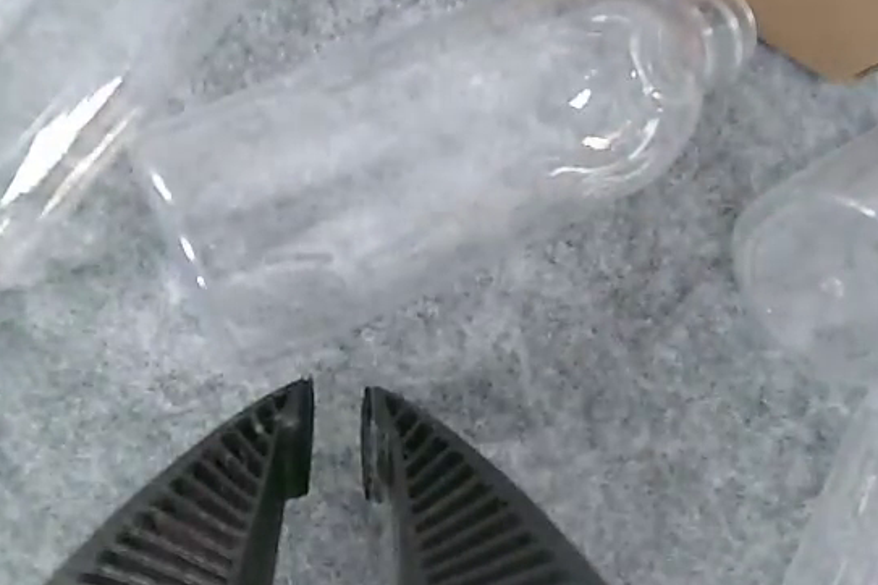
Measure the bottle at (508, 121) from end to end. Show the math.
Actual size ~ 13.2 cm
Opposite edges: (177, 257), (754, 21)
Size in pixels = sqrt((754 - 177)**2 + (257 - 21)**2) = 623 px
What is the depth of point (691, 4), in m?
0.156
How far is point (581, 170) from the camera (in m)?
0.150
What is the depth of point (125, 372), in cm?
13.3
